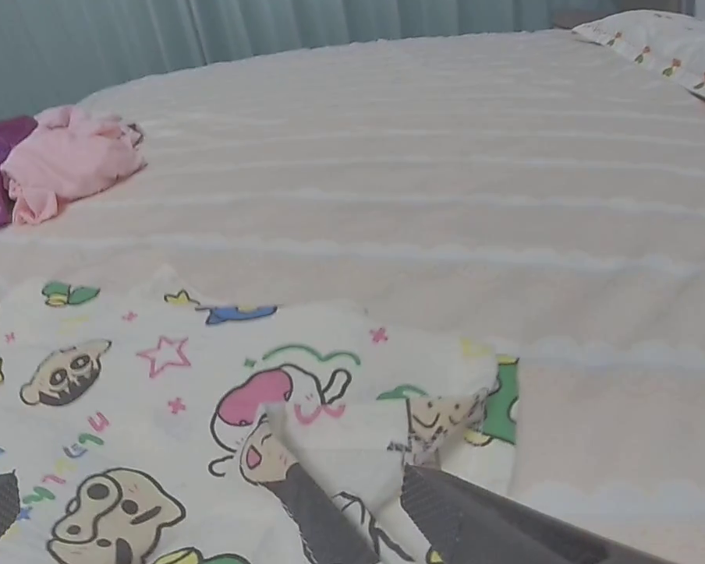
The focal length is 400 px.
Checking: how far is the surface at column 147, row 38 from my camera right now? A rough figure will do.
about 132 centimeters
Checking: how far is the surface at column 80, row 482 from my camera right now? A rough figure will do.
about 12 centimeters
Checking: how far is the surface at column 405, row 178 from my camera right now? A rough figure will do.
about 37 centimeters
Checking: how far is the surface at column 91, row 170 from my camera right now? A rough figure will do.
about 40 centimeters
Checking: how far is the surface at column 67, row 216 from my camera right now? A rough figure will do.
about 37 centimeters
